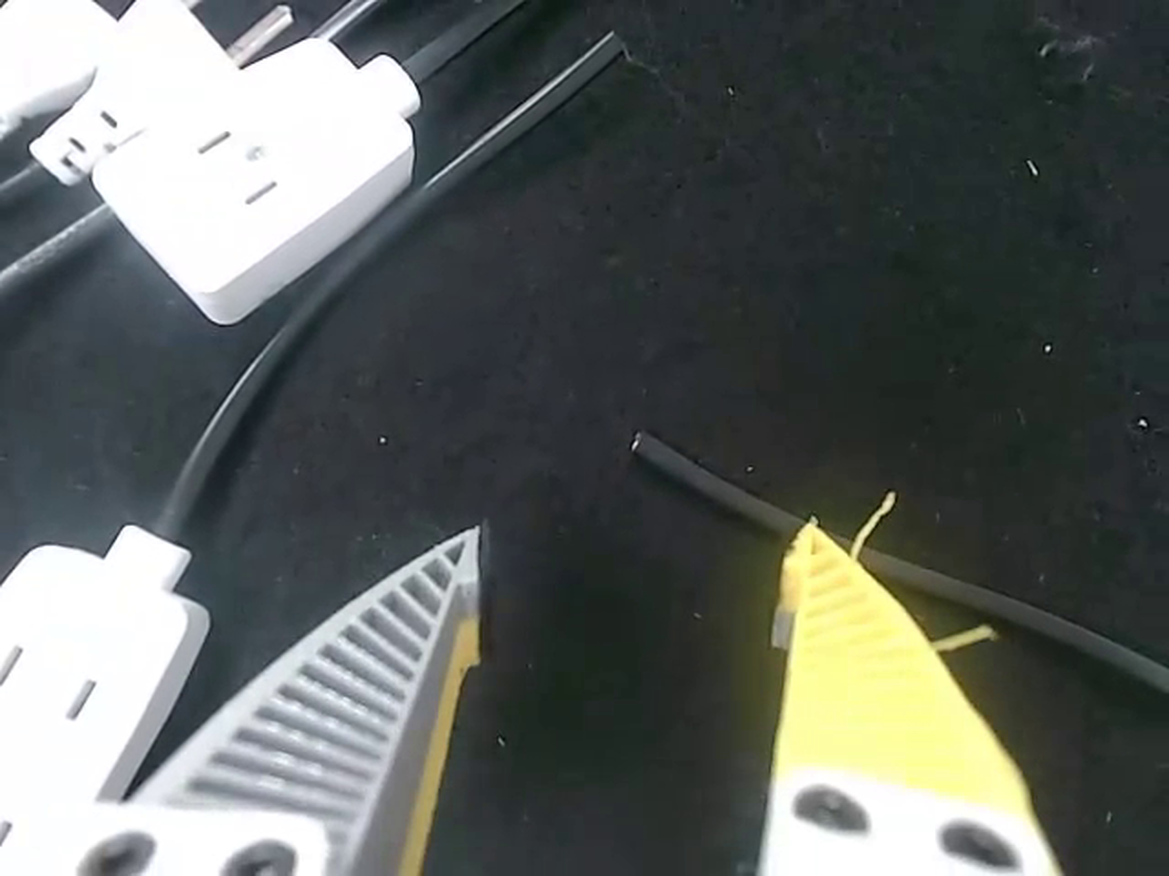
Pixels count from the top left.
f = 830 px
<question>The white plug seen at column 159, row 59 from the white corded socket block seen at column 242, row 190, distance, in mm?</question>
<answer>approximately 33mm</answer>
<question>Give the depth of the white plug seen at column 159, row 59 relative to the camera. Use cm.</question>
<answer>approximately 15.0cm</answer>
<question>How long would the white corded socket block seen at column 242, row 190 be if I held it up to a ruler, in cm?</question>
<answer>approximately 5.6cm</answer>
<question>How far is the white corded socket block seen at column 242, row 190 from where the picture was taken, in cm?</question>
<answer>approximately 14.2cm</answer>
